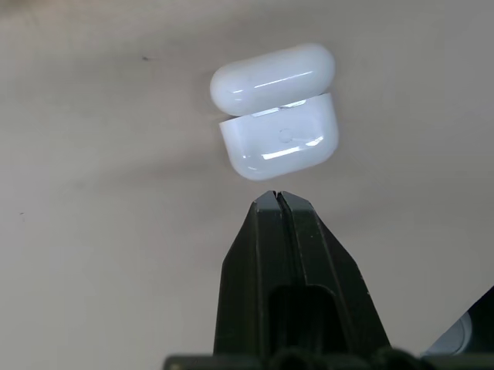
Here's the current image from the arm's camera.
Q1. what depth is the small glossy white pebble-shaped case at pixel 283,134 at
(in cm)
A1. 12.4

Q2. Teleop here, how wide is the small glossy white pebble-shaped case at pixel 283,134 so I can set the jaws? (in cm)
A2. 4.9

